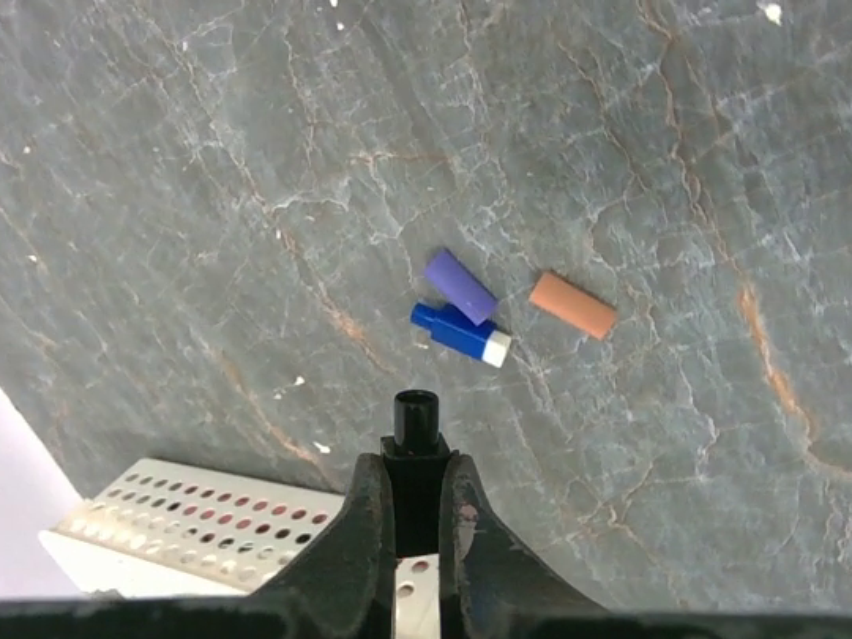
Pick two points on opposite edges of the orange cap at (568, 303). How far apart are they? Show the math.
Actual size ~ 3.0 cm
Endpoints: (537, 285), (611, 327)
Apparent size = sqrt((611 - 537)**2 + (327 - 285)**2) = 85 px
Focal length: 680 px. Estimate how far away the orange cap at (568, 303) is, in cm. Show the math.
Distance from the camera = focal length * actual size / apparent size = 680 * 3.0 / 85 = 24.0 cm
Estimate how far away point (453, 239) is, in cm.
25.8
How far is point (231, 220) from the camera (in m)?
0.30
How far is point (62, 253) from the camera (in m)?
0.38
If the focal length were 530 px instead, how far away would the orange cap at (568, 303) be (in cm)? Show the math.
Distance from the camera = focal length * actual size / apparent size = 530 * 3.0 / 85 = 18.7 cm
